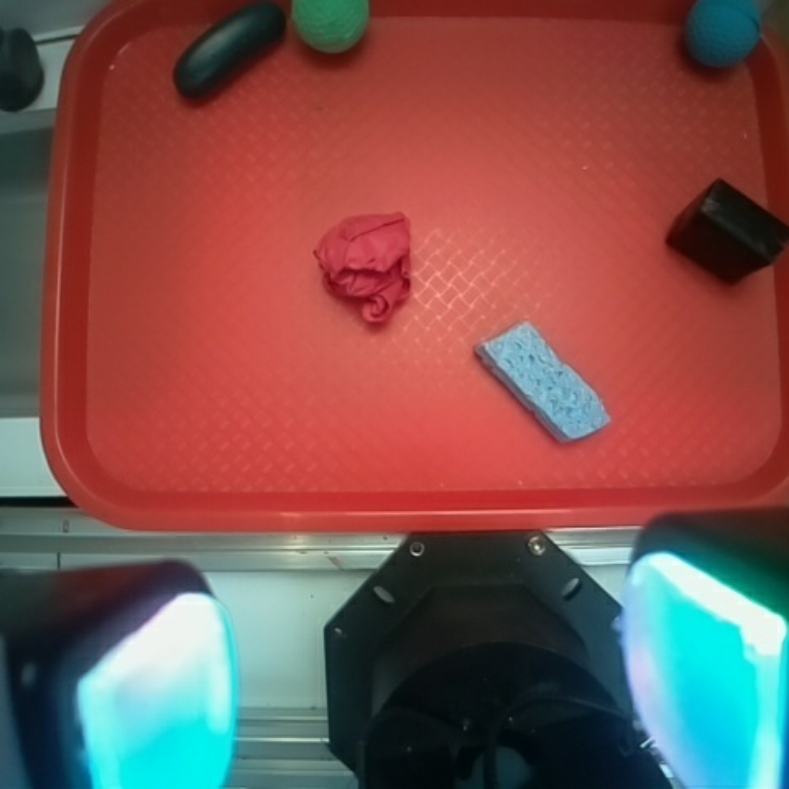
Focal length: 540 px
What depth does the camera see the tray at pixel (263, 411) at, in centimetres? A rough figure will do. about 28 cm
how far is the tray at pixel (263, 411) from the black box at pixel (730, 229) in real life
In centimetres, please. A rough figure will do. about 25 cm
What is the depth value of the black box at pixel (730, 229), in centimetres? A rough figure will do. about 25 cm
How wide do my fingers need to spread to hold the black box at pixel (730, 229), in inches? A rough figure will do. about 2 in
